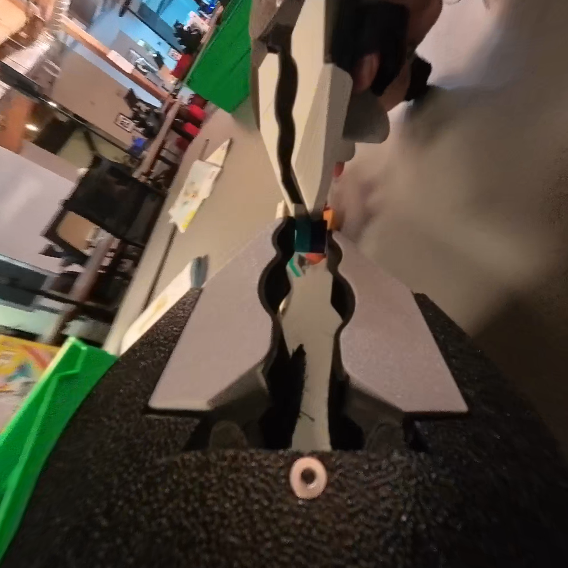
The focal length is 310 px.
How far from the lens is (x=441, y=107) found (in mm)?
183

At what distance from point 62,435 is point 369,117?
0.169 meters

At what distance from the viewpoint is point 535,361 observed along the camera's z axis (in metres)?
0.105

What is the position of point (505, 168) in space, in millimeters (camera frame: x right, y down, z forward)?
(106, -56, 137)

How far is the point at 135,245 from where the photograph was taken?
2132 mm

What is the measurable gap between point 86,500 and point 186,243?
46.7cm

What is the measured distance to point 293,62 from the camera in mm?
157

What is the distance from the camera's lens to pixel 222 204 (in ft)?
1.457

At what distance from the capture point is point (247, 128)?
510mm

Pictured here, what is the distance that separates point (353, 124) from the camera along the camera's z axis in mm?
148

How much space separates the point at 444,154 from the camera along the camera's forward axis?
168mm

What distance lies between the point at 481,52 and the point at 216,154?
48.1cm

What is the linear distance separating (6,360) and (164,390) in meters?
0.473

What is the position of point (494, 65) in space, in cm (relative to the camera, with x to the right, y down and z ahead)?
(12.3, -12.7, 16.3)

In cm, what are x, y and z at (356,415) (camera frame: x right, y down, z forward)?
(1.7, 3.0, 7.4)

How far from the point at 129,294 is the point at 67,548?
65.9cm

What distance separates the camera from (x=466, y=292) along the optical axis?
0.431ft

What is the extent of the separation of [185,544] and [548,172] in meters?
0.168
